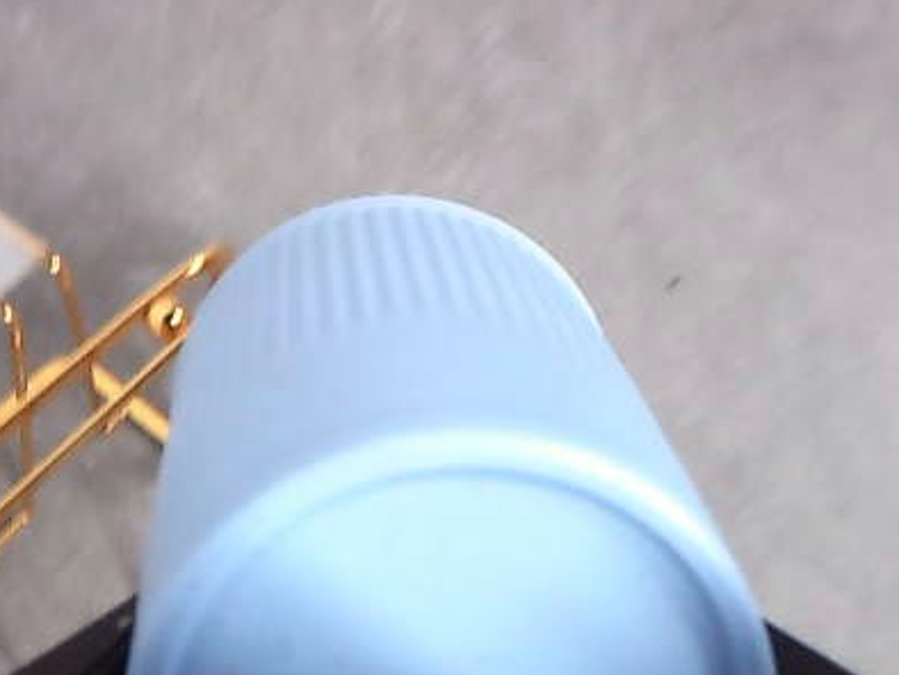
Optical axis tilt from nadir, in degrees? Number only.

29

